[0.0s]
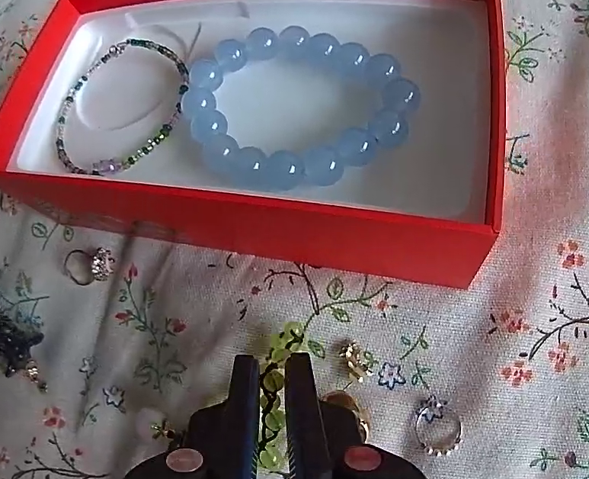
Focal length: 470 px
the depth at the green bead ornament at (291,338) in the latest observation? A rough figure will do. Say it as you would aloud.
One hundred fifty-six millimetres
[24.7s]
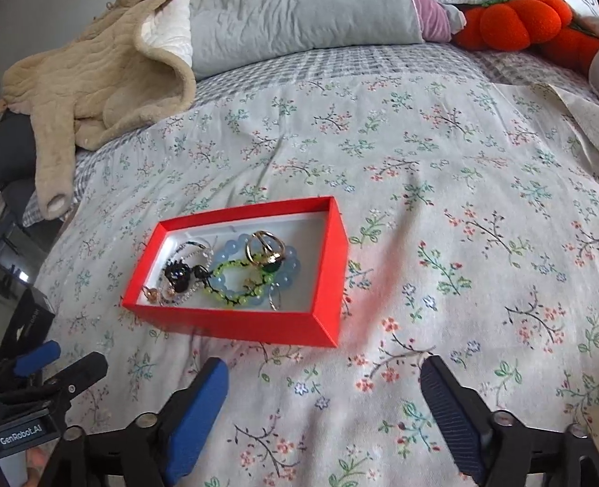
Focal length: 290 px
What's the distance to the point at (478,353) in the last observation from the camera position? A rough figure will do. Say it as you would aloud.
One hundred fifty-nine millimetres
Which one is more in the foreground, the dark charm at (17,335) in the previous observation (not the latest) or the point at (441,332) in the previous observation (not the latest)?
The point at (441,332) in the previous observation (not the latest)
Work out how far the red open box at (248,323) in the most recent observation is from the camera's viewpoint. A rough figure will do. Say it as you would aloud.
One hundred eighty-three millimetres
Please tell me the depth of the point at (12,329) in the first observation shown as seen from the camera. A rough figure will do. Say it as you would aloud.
One hundred seventy-eight millimetres
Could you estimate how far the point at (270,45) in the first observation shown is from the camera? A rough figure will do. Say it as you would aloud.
One hundred fifty millimetres
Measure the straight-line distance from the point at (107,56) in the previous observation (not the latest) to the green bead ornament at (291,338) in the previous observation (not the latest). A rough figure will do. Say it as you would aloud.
One hundred thirty-five millimetres
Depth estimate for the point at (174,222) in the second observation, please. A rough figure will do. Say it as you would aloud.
Two hundred sixty-one millimetres
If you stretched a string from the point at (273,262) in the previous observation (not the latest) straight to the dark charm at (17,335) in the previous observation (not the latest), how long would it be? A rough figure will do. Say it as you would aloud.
One hundred seventeen millimetres
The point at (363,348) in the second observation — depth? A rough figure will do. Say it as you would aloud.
One hundred eighty-five millimetres
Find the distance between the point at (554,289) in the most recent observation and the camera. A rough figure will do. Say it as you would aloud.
One hundred sixty-one millimetres
